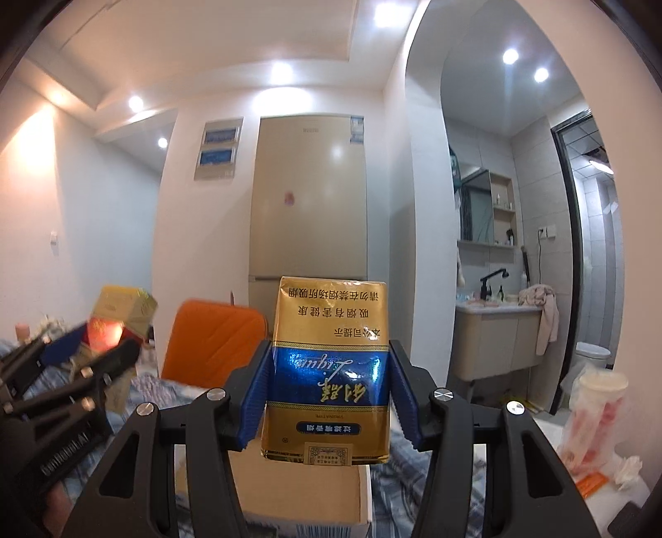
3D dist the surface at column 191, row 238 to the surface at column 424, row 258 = 1.47 m
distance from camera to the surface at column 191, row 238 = 1.54 m
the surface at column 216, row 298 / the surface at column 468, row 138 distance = 2.30 m
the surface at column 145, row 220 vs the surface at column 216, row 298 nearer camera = the surface at column 216, row 298
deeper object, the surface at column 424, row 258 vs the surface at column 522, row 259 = the surface at column 522, row 259
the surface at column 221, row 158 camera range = 1.54 m
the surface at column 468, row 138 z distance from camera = 1.64 m
